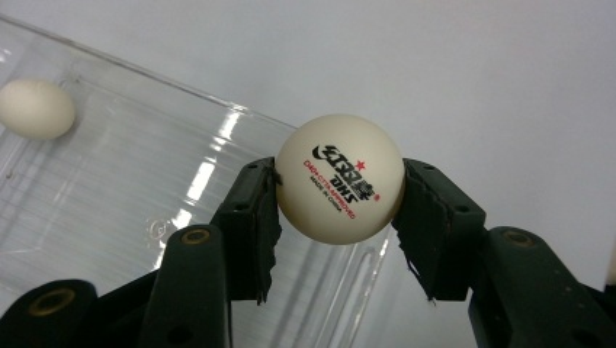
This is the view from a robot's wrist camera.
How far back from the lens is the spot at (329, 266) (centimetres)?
21.3 cm
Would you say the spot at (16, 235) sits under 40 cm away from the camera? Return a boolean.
true
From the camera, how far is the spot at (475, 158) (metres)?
0.227 m
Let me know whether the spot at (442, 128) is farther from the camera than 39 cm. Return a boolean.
false
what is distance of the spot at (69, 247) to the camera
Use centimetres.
21.5 cm
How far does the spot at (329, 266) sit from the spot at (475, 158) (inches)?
5.1 in
